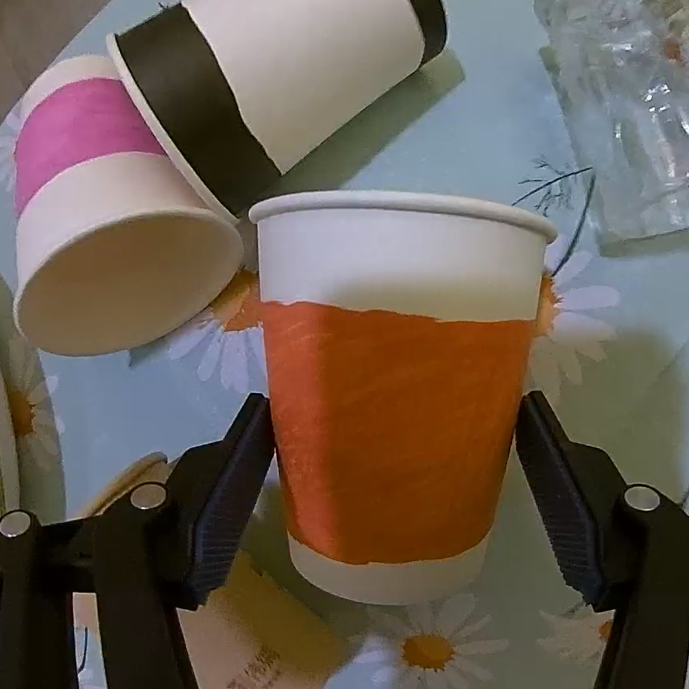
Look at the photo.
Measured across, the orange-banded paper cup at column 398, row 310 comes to 0.054 m.
